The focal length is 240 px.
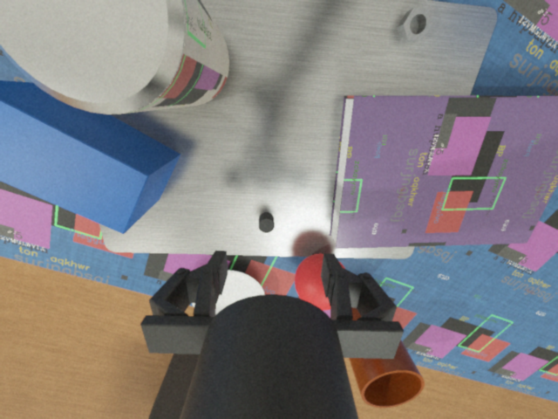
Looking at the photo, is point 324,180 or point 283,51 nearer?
point 283,51

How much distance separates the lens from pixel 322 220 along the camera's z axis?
0.252 m

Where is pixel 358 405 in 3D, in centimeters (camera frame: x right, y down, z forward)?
(53.8, 132.0, 160.8)

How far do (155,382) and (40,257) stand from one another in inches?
61.04

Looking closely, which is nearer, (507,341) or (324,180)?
(324,180)

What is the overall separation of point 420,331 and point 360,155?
0.292 metres

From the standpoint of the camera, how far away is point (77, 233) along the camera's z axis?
24.6cm

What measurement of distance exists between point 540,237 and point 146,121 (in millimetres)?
442

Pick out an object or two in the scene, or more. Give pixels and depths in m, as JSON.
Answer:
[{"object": "block", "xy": [79, 157], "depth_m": 0.148}, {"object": "ball", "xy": [311, 281], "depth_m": 0.227}, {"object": "cap", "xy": [266, 223], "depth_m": 0.232}, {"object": "mug", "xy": [390, 384], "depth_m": 0.276}, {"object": "book", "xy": [443, 169], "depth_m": 0.207}, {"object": "can", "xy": [117, 51], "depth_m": 0.081}]

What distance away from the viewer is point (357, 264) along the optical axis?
28.3 centimetres

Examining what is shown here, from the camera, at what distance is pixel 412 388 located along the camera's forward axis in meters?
0.258

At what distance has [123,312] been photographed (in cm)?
114.5

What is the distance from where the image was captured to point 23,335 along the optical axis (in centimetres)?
117.4

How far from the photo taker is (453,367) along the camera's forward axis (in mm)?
381

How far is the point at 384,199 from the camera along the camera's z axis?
0.217m

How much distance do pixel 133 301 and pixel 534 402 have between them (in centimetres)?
276.3

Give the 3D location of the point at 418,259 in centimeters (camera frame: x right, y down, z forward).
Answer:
(16.7, 6.0, 28.5)

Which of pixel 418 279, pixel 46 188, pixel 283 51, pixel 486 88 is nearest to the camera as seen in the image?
pixel 46 188
